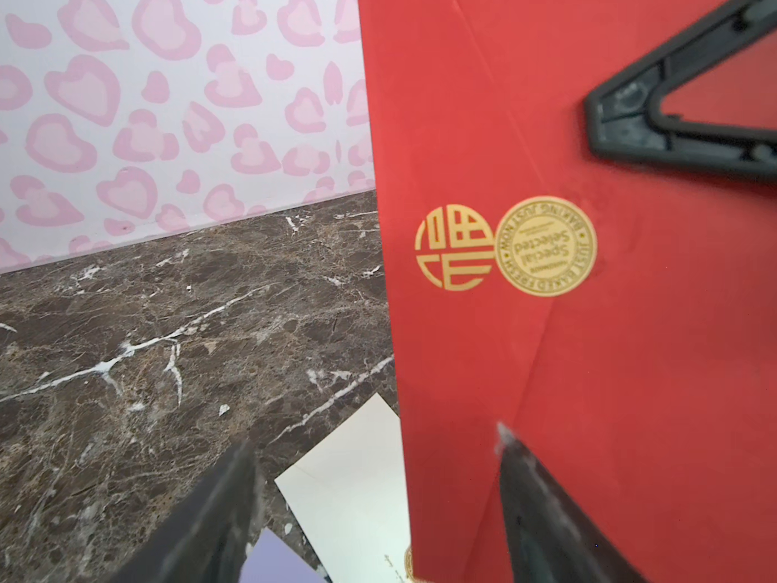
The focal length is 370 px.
Is pulling the gold seal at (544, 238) to the left in the photo a way to move it away from the envelope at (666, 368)?

yes

If a scanner swept across the photo starting from its right edge, which would it reach first, the gold seal or the envelope?

the envelope

